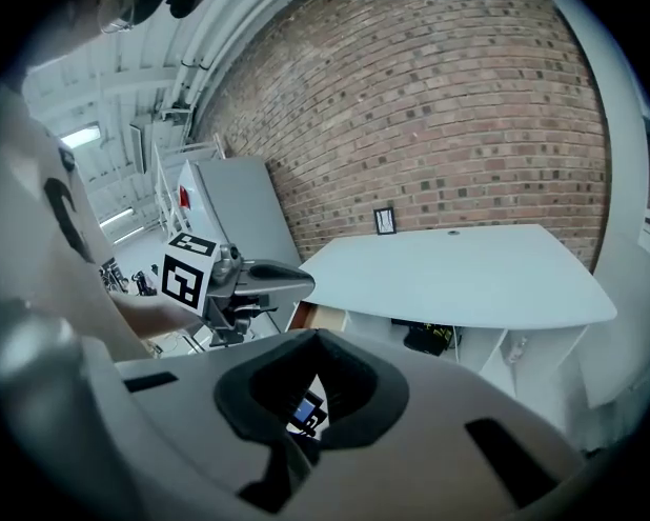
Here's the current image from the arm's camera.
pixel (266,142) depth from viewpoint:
39.6 in
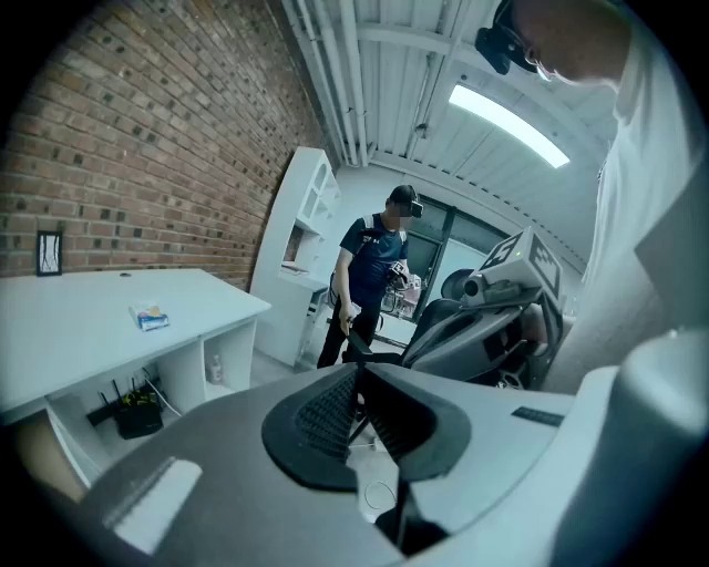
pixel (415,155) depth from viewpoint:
85.8 in
